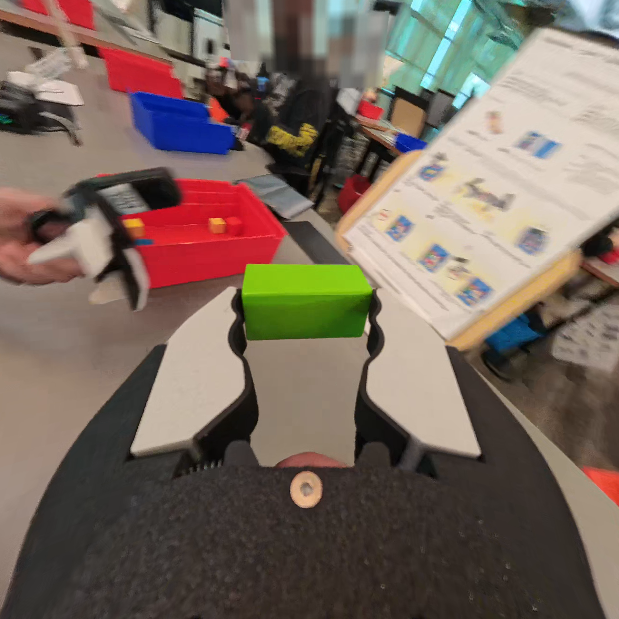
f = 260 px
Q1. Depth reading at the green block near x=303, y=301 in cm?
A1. 12.3 centimetres

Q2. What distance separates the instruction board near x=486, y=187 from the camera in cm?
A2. 42.6 centimetres

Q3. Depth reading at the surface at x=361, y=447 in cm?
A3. 38.7 centimetres

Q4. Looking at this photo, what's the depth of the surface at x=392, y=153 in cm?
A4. 248.6 centimetres

